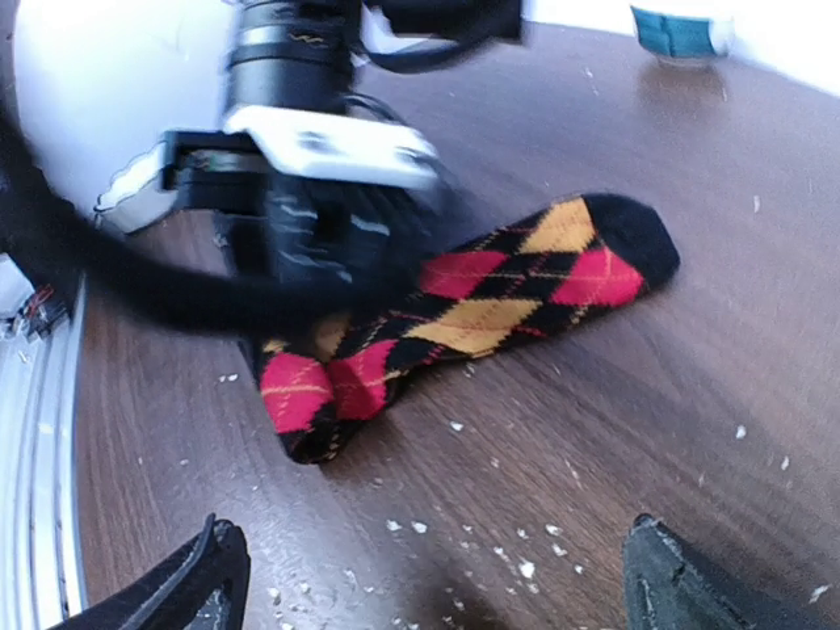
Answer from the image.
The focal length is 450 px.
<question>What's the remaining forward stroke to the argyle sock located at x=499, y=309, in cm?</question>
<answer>About 11.4 centimetres</answer>
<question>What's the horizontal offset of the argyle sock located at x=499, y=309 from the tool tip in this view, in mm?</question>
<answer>30 millimetres to the right</answer>
